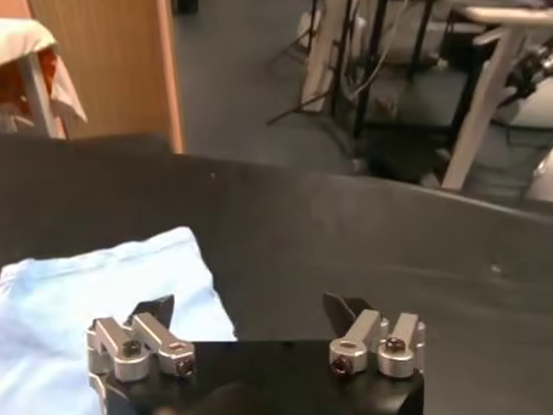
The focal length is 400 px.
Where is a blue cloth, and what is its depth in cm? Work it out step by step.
Pixel: (75, 290)
Edges: (32, 320), (212, 282)
Size in pixels = sqrt((212 - 32)^2 + (320 - 282)^2) = 184 px
Physical size: about 13.7 cm
Depth = focal length * physical size / size in pixels = 400 * 13.7 / 184 = 29.8 cm
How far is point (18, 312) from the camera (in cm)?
29.6
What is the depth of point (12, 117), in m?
1.216
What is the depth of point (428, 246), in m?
0.363
